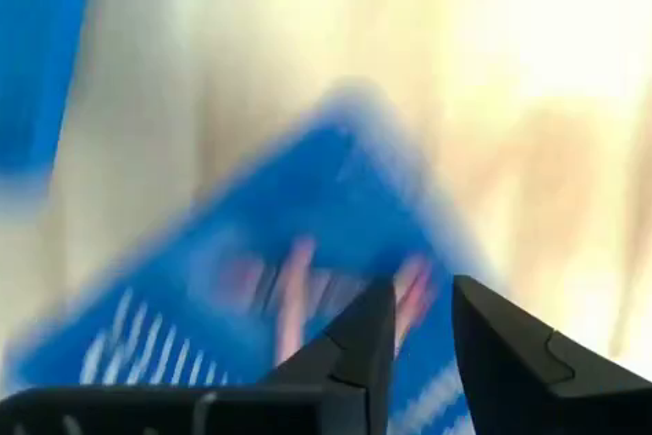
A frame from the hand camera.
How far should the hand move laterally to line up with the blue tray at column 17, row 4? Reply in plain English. The side-to-side move that centers the gripper on the blue tray at column 17, row 4 is 117 millimeters to the left.
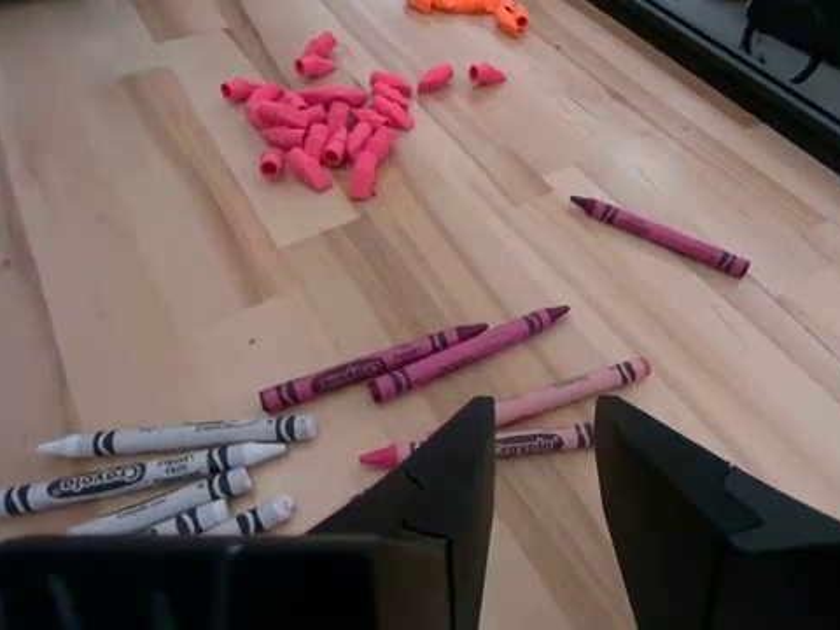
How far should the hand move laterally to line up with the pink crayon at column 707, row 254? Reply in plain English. The side-to-side move that centers the gripper on the pink crayon at column 707, row 254 is 88 millimeters to the right.
